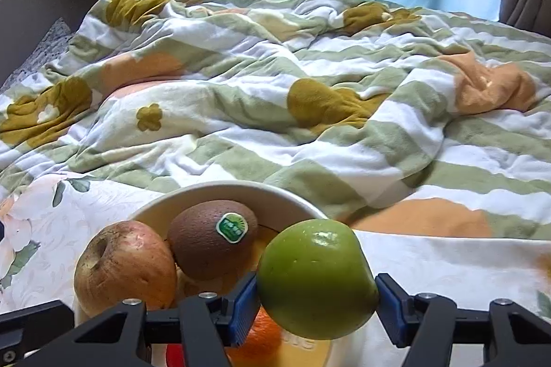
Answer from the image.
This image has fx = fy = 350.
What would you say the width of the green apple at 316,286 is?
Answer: ~4 cm
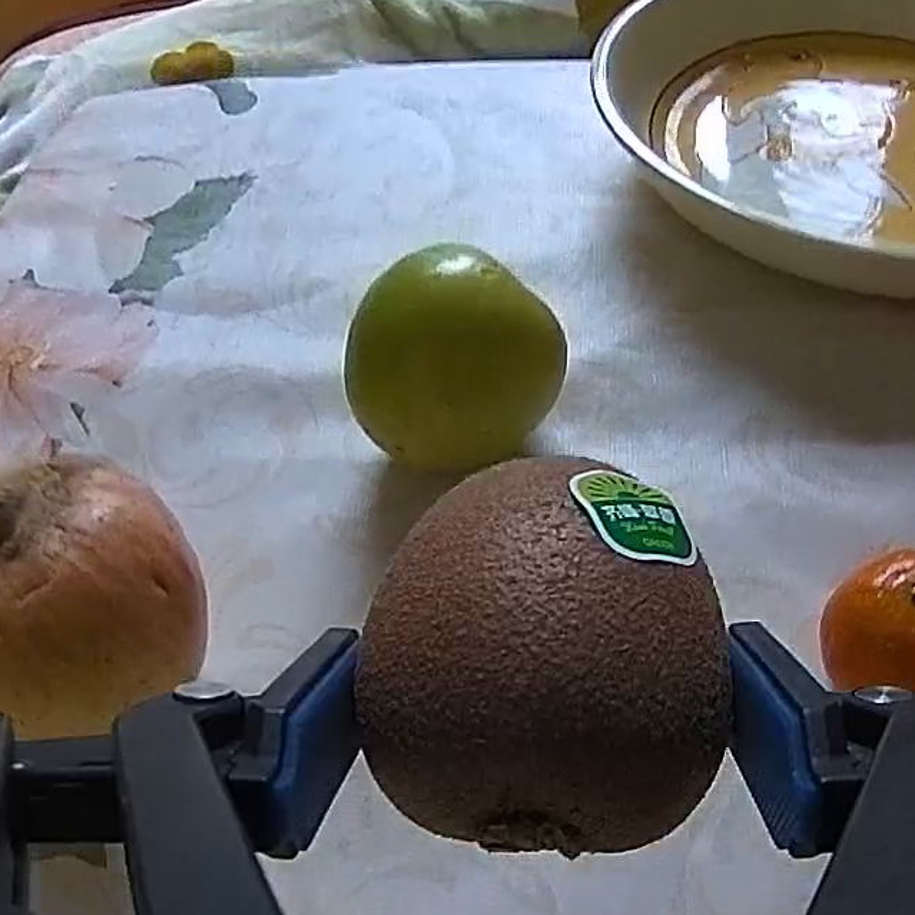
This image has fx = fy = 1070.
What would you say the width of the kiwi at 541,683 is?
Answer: ~4 cm
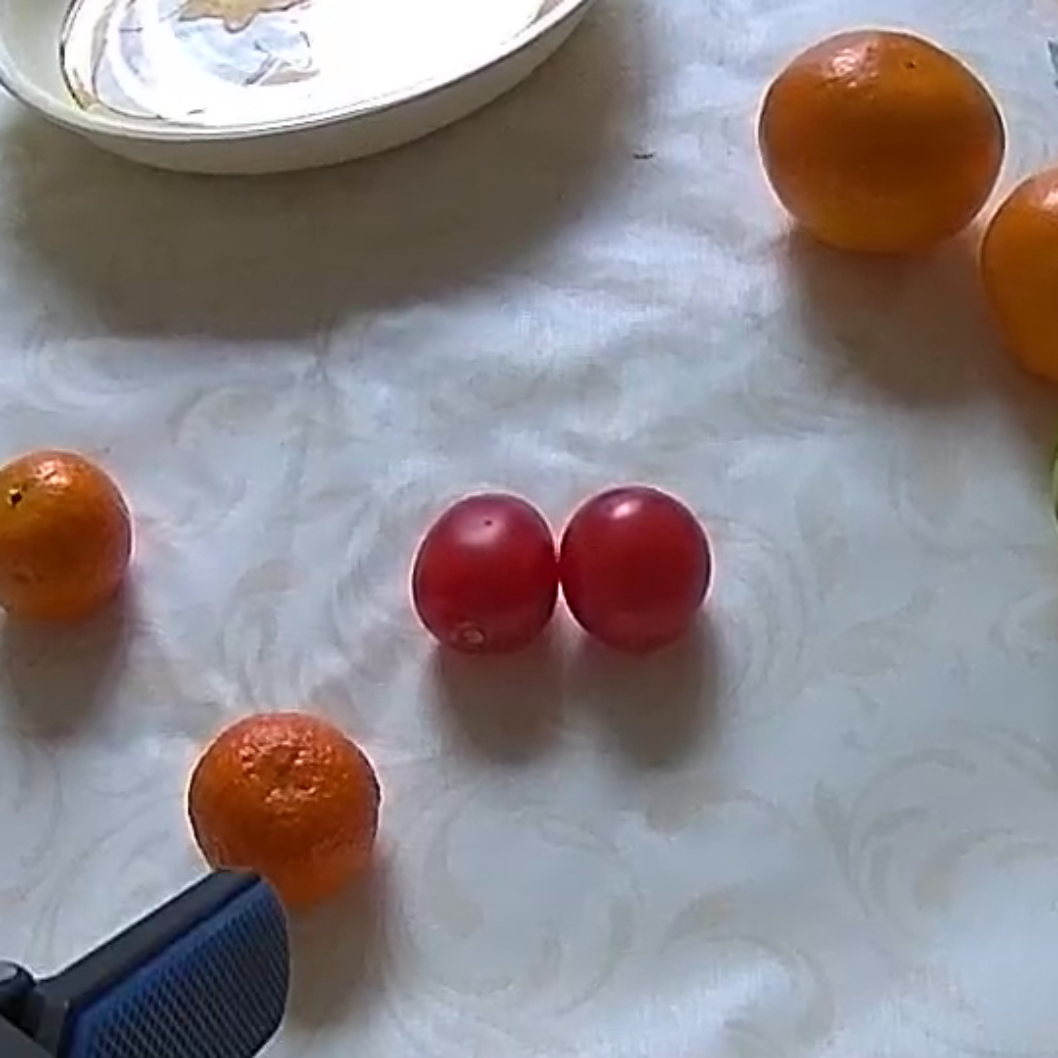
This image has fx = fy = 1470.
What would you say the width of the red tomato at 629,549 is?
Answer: ~3 cm
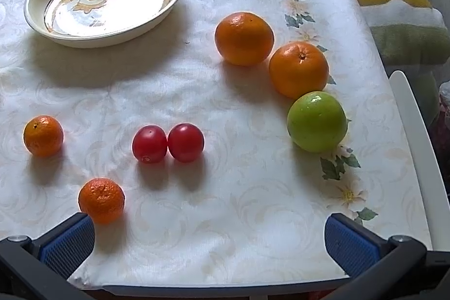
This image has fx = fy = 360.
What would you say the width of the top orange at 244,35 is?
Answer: ~6 cm
